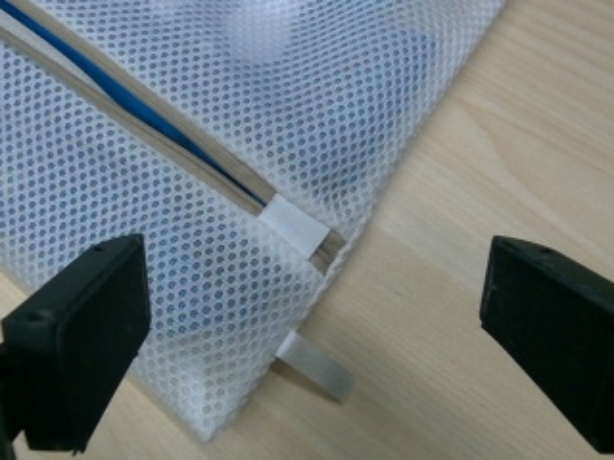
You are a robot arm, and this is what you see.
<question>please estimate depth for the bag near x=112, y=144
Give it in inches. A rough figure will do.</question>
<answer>6 inches</answer>
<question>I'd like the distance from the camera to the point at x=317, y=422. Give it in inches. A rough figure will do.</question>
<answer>6 inches</answer>
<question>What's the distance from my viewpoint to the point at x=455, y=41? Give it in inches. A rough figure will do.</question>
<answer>7 inches</answer>
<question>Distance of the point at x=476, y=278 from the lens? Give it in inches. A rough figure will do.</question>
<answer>7 inches</answer>
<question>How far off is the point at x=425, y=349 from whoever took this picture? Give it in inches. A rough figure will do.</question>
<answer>6 inches</answer>
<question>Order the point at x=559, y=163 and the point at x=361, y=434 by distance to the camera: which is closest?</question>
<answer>the point at x=361, y=434</answer>
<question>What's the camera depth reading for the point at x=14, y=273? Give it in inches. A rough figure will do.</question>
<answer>6 inches</answer>
